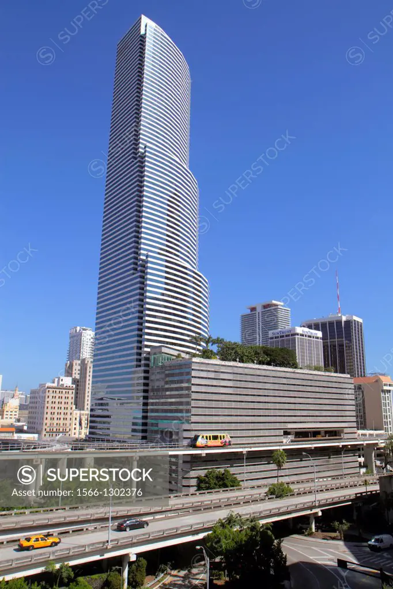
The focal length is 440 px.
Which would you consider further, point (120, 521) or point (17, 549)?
point (120, 521)

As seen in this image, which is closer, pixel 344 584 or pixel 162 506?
pixel 344 584

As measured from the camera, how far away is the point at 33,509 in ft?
199

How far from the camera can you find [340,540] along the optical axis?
258 feet

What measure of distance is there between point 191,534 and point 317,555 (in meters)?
23.6

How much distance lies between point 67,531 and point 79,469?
75.0 feet

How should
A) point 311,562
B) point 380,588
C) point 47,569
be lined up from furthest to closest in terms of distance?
point 311,562, point 380,588, point 47,569

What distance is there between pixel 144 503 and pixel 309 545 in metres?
28.9

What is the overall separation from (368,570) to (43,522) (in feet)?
145

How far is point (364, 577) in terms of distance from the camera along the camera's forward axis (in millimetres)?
58062

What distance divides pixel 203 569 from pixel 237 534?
11.5 metres

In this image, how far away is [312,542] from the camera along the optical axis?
76375 millimetres

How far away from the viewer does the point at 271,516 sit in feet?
224

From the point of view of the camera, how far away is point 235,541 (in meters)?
53.7

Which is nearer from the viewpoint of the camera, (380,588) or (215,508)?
(380,588)

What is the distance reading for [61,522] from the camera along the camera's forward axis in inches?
2180

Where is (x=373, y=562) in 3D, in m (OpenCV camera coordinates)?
(26.25, 39.74, 65.19)

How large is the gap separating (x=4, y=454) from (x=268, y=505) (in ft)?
143

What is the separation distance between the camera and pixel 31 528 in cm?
5375

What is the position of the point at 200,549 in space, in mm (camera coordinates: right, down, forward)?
(539, 36772, 63312)

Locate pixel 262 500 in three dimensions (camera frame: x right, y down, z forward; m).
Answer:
(11.65, 36.47, 77.69)

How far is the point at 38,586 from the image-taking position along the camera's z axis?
44.4 metres

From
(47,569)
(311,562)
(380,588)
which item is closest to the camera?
(47,569)
